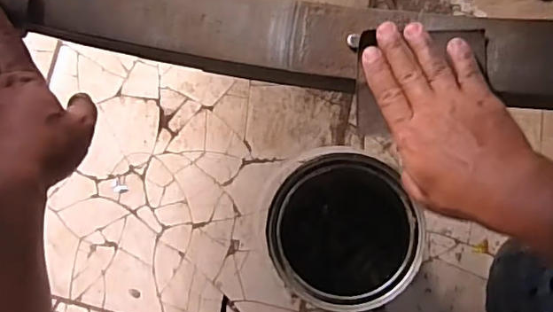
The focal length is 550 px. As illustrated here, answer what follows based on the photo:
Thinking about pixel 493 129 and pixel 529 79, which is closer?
pixel 493 129

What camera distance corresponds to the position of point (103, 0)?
17.02 inches

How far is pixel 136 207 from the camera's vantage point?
712mm

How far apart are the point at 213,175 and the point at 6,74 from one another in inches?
13.48

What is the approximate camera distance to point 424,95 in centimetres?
42.0

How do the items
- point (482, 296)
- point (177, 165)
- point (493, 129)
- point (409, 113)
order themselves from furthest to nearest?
point (177, 165)
point (482, 296)
point (409, 113)
point (493, 129)

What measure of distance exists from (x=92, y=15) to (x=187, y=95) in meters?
0.308

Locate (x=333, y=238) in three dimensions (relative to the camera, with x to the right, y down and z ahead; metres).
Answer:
(0.069, 0.100, 0.654)

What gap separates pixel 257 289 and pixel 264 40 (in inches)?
13.39

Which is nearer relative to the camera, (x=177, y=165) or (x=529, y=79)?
(x=529, y=79)

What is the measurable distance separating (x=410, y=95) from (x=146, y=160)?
1.347 feet

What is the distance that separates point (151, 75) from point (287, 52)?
34.4 centimetres

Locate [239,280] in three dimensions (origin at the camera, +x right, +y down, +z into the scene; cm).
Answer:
(-4.6, 15.6, 67.8)

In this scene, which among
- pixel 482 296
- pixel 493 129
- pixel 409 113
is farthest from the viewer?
pixel 482 296

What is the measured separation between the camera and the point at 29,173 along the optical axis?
1.165 feet

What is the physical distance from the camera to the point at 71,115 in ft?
1.322

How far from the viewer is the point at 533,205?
333mm

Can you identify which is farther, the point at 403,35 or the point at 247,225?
the point at 247,225

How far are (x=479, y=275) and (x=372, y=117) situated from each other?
31.6cm

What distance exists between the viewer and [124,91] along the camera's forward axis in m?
0.743

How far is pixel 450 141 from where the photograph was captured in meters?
0.390

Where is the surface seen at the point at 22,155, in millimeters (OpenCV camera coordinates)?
(-170, 0, 364)

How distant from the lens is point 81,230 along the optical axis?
27.86 inches
